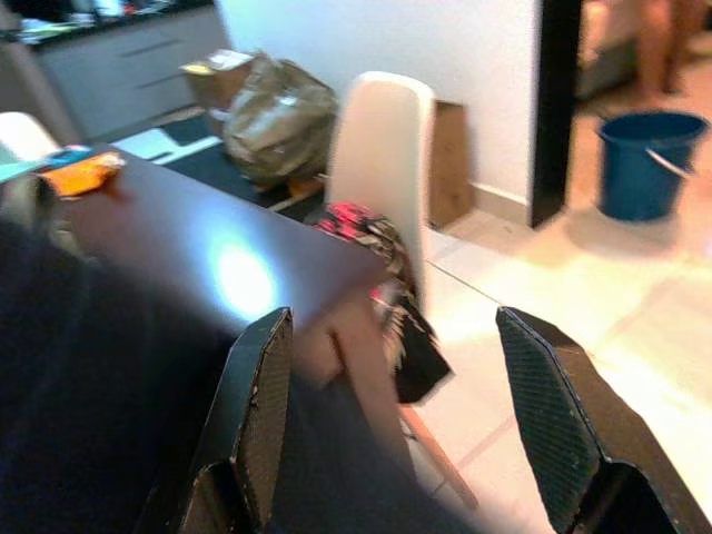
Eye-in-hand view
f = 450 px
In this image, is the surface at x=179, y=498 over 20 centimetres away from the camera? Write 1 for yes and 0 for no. 0
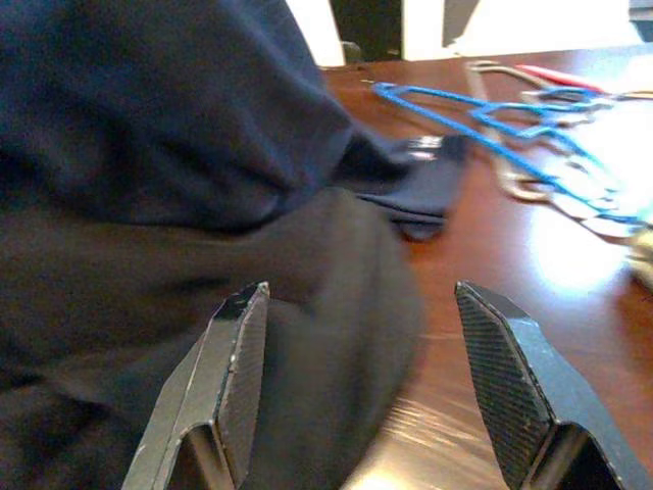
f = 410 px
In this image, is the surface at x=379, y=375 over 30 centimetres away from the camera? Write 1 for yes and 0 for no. 0
